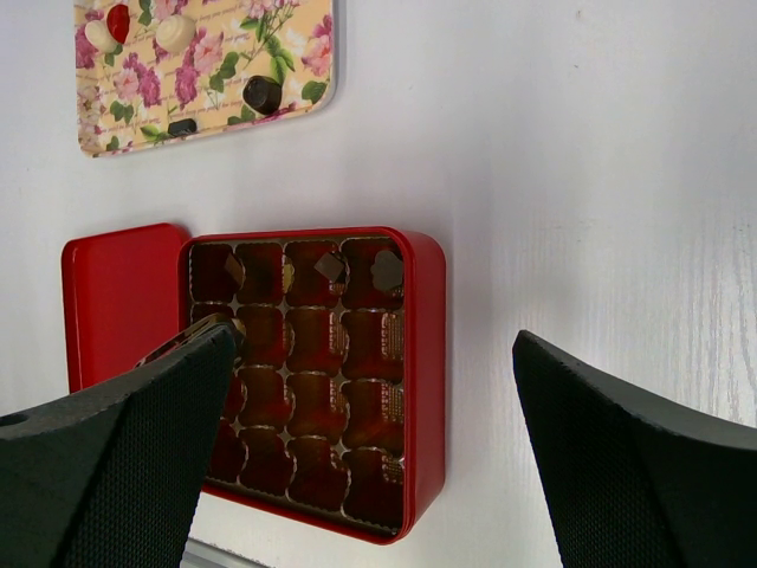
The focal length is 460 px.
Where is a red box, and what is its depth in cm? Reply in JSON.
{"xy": [130, 298], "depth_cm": 44.6}
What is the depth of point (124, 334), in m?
0.452
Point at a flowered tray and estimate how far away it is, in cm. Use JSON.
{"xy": [137, 89], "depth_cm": 42.6}
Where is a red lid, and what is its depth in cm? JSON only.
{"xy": [120, 275], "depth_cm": 45.2}
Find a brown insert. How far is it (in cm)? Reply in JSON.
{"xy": [319, 401], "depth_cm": 31.8}
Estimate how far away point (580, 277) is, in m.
0.265
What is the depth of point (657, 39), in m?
0.244
